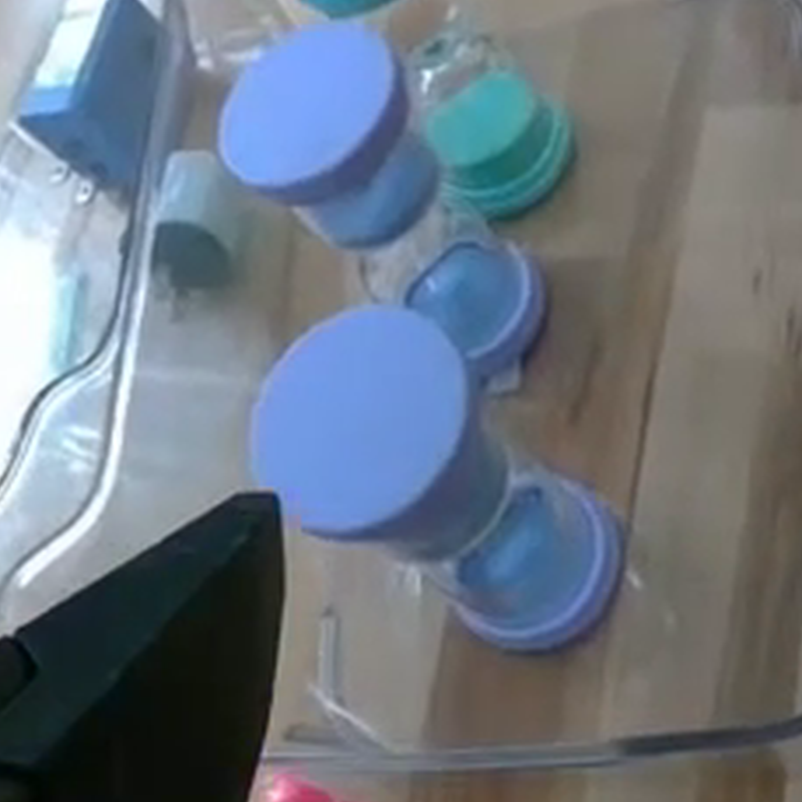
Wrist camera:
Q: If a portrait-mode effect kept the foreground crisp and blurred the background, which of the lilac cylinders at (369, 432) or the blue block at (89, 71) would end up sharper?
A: the lilac cylinders
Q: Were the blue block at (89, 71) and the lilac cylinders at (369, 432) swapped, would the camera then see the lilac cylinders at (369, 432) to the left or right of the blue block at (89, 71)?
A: left
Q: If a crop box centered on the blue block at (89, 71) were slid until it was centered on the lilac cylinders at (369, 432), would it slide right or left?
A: right
